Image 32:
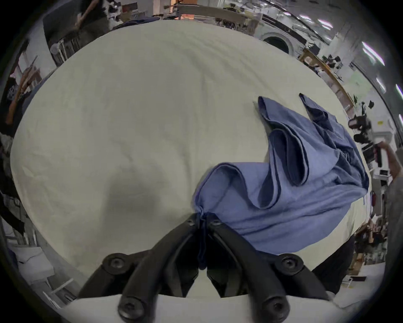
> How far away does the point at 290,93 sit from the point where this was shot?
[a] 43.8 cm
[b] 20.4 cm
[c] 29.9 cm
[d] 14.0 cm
[b] 20.4 cm
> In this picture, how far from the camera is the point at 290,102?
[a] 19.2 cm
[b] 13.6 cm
[a] 19.2 cm
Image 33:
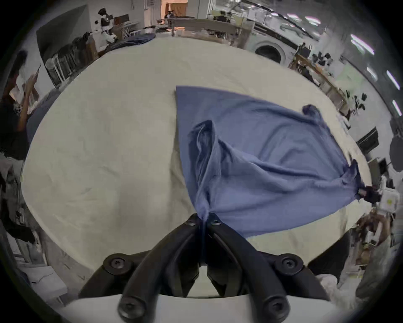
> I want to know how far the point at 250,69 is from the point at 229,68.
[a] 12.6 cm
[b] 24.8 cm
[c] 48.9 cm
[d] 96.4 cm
[a] 12.6 cm
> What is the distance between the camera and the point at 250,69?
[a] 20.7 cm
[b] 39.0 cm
[b] 39.0 cm
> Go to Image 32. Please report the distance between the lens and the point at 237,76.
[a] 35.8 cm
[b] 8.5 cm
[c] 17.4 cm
[c] 17.4 cm
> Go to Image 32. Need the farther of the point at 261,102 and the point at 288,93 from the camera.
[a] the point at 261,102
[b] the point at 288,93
[b] the point at 288,93
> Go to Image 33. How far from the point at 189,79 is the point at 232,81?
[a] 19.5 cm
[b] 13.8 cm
[b] 13.8 cm
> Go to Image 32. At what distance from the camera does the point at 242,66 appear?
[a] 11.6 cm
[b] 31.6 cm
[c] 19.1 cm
[c] 19.1 cm
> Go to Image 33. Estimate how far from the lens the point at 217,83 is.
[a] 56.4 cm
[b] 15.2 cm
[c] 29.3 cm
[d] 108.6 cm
[c] 29.3 cm
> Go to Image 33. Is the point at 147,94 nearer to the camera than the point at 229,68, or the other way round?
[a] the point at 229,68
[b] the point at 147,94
[b] the point at 147,94
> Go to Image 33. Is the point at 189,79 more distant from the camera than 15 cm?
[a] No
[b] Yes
[b] Yes
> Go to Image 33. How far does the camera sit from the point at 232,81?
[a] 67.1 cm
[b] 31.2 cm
[b] 31.2 cm
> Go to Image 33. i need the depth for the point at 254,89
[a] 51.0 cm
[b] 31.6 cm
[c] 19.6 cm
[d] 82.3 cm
[b] 31.6 cm
